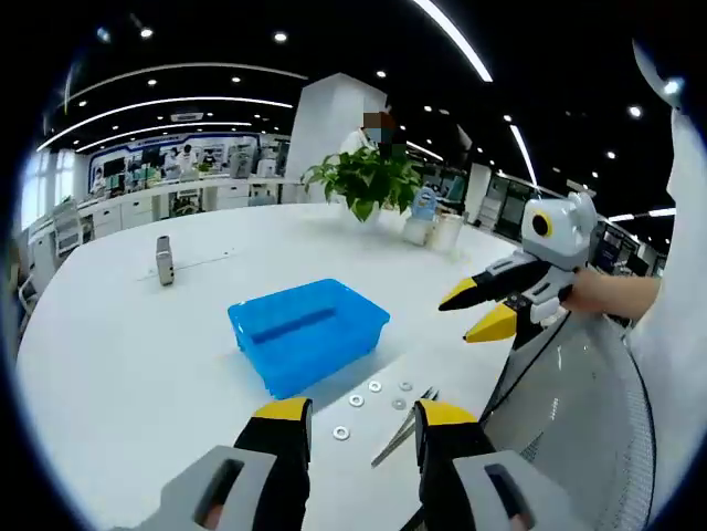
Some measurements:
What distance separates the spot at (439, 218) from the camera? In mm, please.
707 millimetres
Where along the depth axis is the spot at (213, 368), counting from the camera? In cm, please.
21.6 centimetres
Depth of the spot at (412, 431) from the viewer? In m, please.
0.201 metres
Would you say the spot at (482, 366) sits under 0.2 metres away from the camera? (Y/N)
N
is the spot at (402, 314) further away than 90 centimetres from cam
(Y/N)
N
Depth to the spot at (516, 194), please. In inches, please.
175.0 inches
